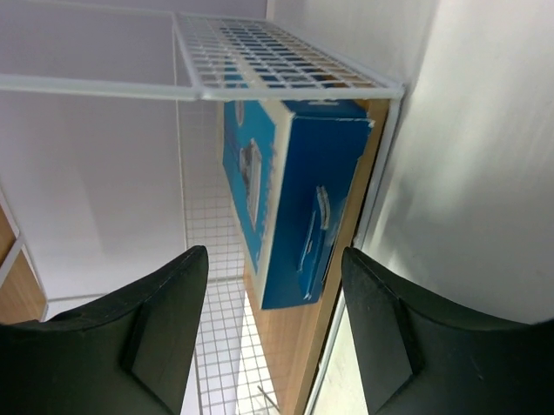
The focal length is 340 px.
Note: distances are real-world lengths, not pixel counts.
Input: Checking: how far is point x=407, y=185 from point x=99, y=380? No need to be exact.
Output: 0.12 m
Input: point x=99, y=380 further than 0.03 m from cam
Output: Yep
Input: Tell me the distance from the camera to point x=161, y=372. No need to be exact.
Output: 0.09 m
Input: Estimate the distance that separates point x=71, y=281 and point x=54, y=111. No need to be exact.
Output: 0.21 m
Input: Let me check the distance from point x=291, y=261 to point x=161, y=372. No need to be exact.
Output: 0.08 m
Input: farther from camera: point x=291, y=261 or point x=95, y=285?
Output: Point x=95, y=285
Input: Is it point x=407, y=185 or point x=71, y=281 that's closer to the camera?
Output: Point x=407, y=185
